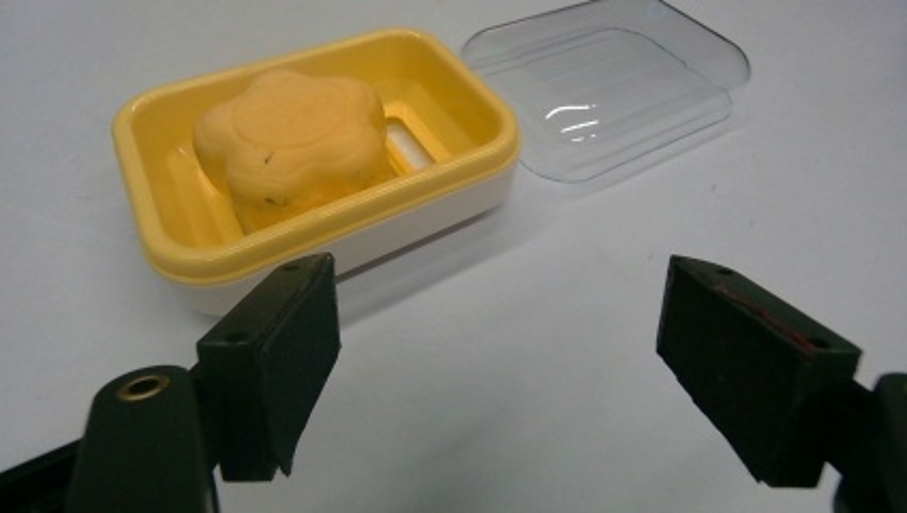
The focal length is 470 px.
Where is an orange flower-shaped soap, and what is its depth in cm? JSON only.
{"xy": [291, 154], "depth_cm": 13.9}
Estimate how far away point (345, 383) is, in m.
0.14
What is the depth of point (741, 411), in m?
0.07
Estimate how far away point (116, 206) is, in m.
0.18
